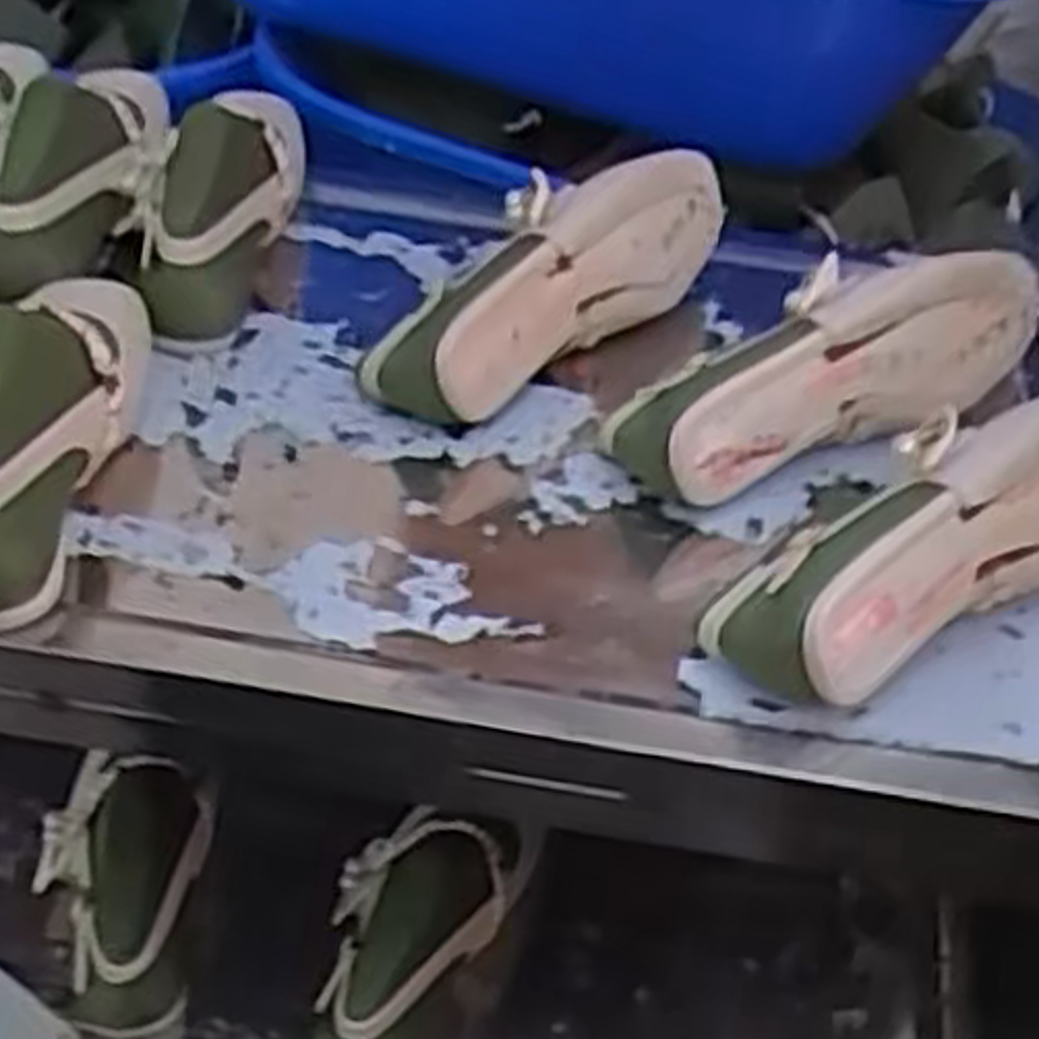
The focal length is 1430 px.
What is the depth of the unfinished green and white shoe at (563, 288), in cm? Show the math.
Opposite edges: (361, 391), (717, 178)
Physical span parallel to the image plane ≈ 22.1 cm
Span in the image = √((717 - 361)² + (391 - 178)²) = 415 px
Distance from the camera = focal length · physical span / span in the image = 1430 · 22.1 / 415 = 76.2 cm
